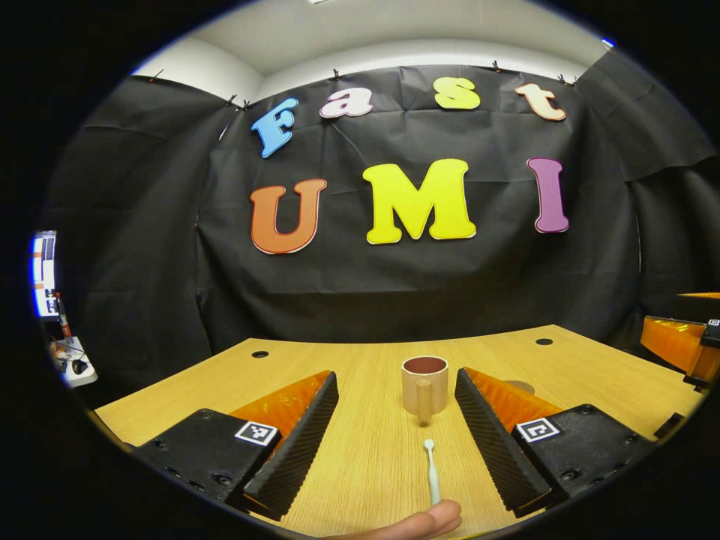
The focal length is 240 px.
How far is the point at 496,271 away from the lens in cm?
62.5

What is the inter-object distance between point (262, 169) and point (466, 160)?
2.375 feet

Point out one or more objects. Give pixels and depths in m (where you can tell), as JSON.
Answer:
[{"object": "pale toothbrush", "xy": [432, 472]}, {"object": "coaster", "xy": [521, 386]}, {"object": "beige cup", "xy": [424, 386], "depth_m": 0.268}, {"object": "wooden desktop", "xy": [371, 465]}]

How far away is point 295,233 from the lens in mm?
763

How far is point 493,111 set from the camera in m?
0.617

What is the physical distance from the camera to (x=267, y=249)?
0.772 metres

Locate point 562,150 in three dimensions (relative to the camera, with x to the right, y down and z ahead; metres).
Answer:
(0.724, -0.531, 0.544)

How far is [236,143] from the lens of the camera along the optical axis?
2.568 feet

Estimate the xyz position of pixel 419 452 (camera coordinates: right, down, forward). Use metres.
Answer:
(0.063, 0.265, 0.214)

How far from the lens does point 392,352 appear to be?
0.587 metres

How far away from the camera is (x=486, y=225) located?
629 millimetres

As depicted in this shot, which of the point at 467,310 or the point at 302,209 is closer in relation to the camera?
the point at 467,310

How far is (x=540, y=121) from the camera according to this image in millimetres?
565

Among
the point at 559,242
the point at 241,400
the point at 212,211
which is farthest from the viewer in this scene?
the point at 212,211

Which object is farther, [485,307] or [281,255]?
[281,255]

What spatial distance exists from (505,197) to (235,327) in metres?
1.055

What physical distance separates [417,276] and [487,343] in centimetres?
29.7

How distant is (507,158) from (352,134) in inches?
21.29
